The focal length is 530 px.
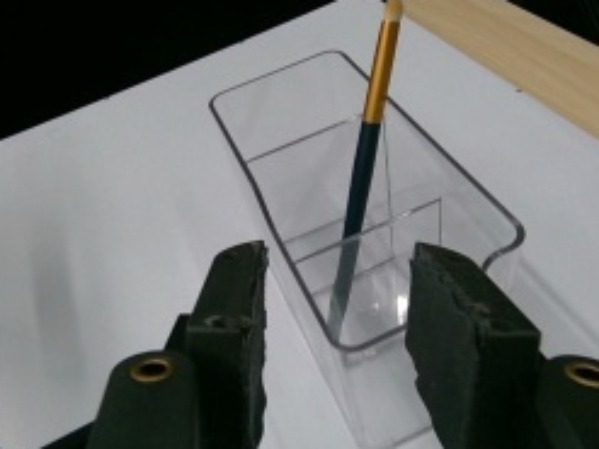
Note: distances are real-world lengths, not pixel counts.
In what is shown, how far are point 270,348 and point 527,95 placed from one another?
0.776 feet

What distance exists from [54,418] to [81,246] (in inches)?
4.54

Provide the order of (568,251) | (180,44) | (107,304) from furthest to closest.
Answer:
(180,44) → (107,304) → (568,251)

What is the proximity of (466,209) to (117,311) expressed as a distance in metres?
0.20

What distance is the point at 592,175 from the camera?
292 millimetres

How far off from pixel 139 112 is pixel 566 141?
0.31m

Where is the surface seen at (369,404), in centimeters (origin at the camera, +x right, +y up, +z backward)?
(2.4, -6.1, -17.7)

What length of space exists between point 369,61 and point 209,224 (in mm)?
186

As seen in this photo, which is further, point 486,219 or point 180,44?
point 180,44

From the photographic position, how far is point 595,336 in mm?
229

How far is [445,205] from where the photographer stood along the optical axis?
0.19 m

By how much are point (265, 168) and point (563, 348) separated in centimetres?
15.0

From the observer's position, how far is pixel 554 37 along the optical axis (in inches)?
16.84

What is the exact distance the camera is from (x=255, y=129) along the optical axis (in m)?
0.23

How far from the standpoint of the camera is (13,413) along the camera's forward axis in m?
0.26

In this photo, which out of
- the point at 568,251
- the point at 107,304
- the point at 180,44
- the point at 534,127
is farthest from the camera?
the point at 180,44

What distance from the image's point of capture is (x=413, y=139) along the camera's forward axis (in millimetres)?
190

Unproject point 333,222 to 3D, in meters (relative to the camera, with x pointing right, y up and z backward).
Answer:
(0.016, 0.001, -0.246)

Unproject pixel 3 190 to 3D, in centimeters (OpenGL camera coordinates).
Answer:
(-21.8, 2.5, -38.3)

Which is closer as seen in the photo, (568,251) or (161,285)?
(568,251)

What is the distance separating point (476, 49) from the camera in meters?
0.43

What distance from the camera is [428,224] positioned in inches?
7.59

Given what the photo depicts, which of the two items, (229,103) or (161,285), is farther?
(161,285)
